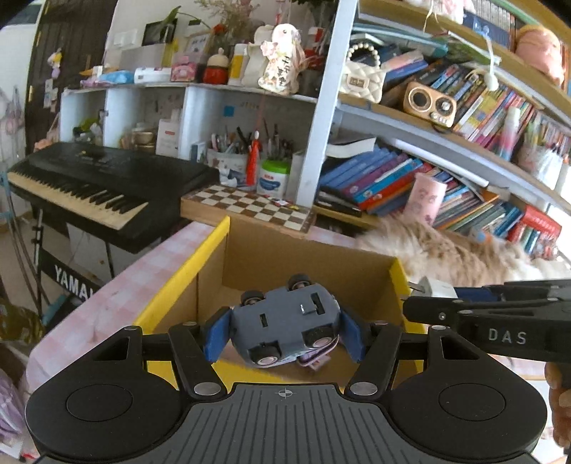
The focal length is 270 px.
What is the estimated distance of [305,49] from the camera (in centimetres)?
56.7

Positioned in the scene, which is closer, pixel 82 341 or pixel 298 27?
pixel 82 341

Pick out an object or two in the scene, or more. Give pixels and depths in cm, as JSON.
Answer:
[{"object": "grey toy car", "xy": [286, 321], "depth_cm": 11.9}]

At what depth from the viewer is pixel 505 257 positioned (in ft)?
1.597

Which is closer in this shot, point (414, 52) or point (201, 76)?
point (414, 52)

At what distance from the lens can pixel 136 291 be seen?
1.114 feet

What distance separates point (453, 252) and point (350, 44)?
51.9 centimetres

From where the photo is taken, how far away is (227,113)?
877mm

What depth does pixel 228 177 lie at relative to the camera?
0.789 m

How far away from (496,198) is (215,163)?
884 mm

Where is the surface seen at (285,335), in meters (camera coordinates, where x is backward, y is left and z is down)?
(-0.114, 0.001, 0.040)

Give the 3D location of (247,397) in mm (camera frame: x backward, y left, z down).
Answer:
(-56, 10, 36)

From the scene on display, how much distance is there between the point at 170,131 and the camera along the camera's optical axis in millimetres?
760

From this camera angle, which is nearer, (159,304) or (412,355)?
(412,355)

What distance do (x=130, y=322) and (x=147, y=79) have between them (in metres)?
0.799

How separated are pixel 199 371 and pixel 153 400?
0.017m

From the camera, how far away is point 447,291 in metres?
0.160

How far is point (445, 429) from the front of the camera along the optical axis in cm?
4.0
